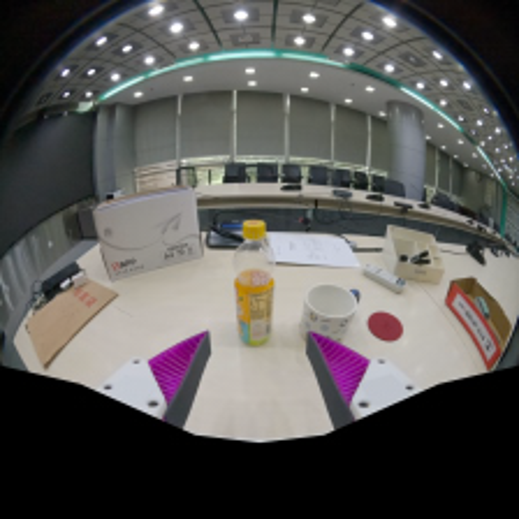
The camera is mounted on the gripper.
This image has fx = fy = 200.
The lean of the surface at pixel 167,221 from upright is 2 deg.
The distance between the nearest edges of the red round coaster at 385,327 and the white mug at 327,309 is 5.6 centimeters.
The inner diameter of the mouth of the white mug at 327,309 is 8.7 centimeters.
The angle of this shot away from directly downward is 63 deg.
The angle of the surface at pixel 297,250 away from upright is 88 deg.
